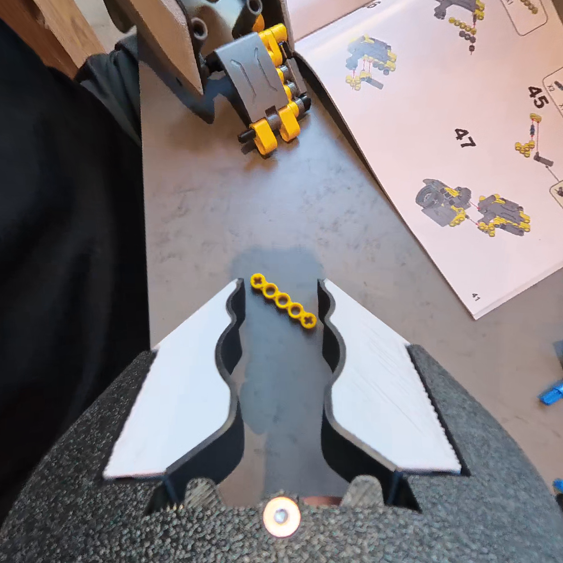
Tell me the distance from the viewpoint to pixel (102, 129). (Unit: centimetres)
I'd say 21.4 centimetres.

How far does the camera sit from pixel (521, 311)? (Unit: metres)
I'd estimate 0.151 metres.

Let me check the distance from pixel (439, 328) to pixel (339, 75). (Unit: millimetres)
approx 140 millimetres

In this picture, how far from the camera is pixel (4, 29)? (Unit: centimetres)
It's 19.2 centimetres away.

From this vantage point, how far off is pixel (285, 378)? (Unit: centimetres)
Looks like 14.8 centimetres.

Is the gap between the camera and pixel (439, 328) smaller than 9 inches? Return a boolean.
true

